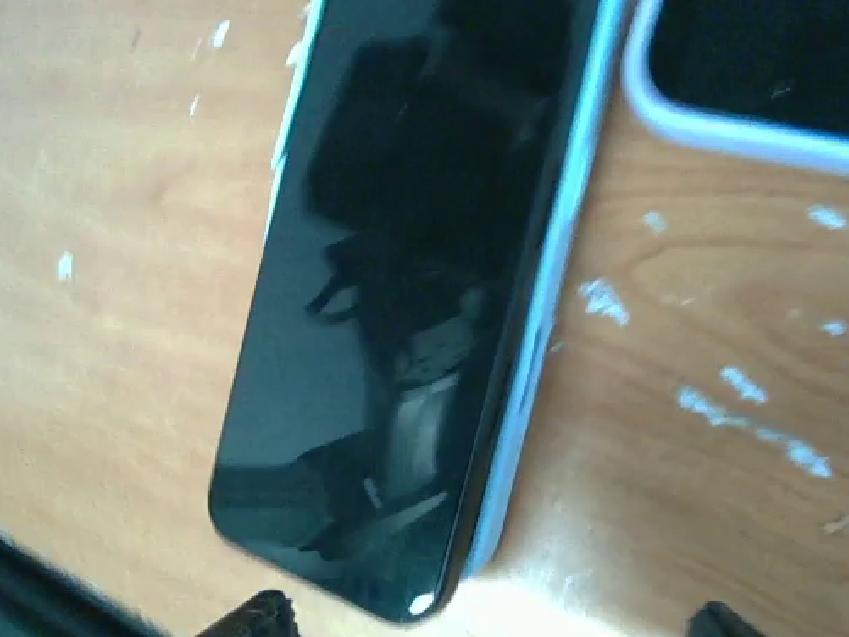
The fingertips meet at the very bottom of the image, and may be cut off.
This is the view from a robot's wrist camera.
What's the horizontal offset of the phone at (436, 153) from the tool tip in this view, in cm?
1.3 centimetres left
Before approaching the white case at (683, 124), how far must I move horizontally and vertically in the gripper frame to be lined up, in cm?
3.5 centimetres right; 6.1 centimetres up
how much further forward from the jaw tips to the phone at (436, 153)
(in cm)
8.2 centimetres
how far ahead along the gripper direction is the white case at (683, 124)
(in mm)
67 millimetres
